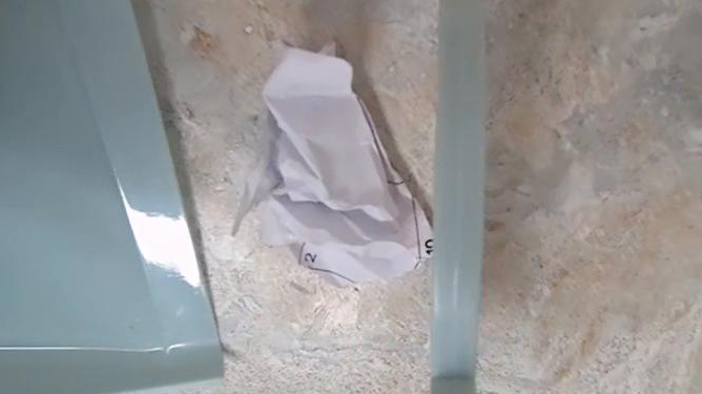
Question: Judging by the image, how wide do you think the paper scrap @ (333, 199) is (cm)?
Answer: ~4.7 cm

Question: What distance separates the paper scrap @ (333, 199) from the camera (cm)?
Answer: ~20.7 cm

